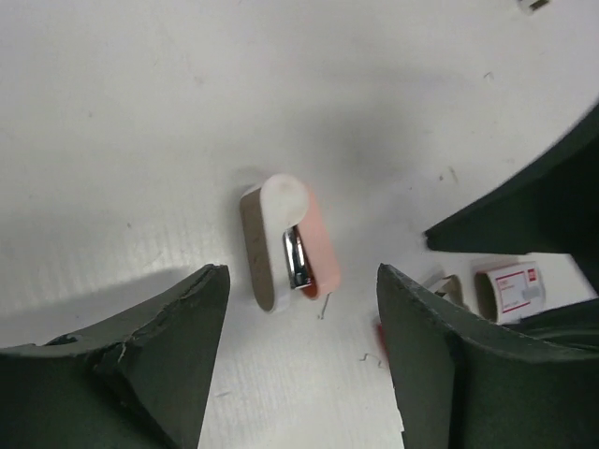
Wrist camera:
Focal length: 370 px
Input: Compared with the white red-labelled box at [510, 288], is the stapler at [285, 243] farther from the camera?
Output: no
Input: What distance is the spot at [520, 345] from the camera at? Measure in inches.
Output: 2.7
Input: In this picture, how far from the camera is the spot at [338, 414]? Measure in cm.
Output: 20.5
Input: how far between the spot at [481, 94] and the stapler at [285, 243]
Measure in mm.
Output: 255
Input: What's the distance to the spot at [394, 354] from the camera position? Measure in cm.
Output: 12.0
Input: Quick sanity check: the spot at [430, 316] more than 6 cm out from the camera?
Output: yes
